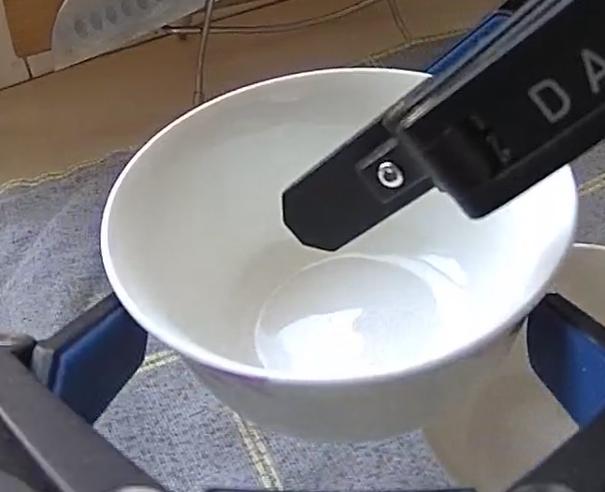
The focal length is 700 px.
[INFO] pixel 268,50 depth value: 0.46 meters
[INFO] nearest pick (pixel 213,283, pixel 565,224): pixel 565,224
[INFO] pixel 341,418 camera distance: 0.12 meters
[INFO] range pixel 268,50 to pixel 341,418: 0.37 meters
